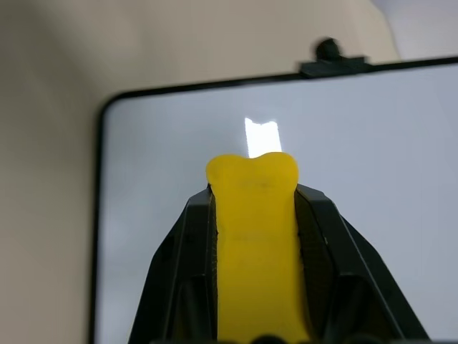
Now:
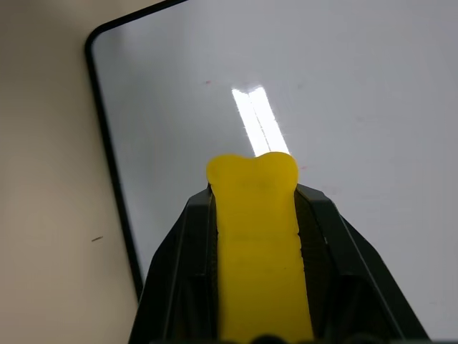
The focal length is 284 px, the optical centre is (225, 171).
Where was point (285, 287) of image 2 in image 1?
moved
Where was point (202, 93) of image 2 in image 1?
hidden
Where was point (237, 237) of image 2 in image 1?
moved
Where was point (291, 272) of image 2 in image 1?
moved
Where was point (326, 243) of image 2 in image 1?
on the gripper
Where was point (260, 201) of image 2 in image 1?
moved
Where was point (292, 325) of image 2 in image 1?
moved
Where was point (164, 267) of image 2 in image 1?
on the gripper
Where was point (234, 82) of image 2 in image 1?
hidden
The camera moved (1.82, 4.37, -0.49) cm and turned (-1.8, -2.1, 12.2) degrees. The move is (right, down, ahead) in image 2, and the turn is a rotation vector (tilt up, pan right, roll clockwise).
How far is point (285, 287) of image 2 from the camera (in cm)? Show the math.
Same point in image 1: it moved, so can't triangulate
Estimated depth ~ 7.4 cm
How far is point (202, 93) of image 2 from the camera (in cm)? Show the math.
Same point in image 1: hidden, so can't triangulate
Estimated depth ~ 17.5 cm
